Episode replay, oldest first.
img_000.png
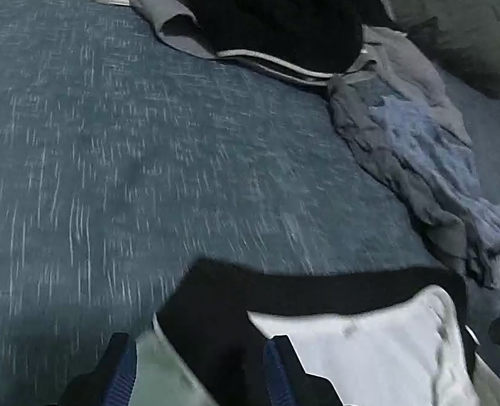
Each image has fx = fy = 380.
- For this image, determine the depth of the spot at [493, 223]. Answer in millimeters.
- 346 mm
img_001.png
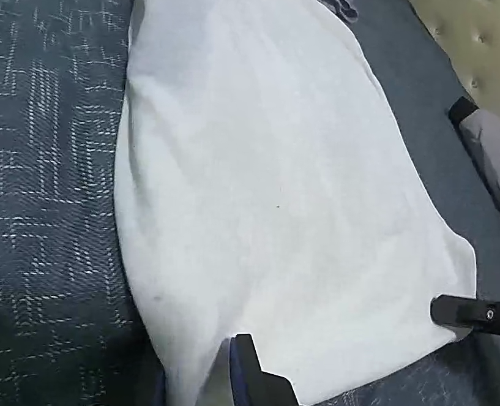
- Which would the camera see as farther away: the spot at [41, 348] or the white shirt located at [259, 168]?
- the white shirt located at [259, 168]
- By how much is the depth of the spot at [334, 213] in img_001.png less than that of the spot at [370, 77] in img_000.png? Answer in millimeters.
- 231 mm
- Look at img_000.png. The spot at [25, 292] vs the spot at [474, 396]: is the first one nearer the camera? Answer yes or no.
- yes
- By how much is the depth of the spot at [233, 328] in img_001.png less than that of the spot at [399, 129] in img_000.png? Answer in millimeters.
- 274 mm
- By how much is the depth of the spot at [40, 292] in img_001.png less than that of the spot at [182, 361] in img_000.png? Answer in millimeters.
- 59 mm
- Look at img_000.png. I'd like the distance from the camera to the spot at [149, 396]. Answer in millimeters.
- 151 mm
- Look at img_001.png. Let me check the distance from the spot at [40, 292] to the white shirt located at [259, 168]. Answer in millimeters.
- 101 mm
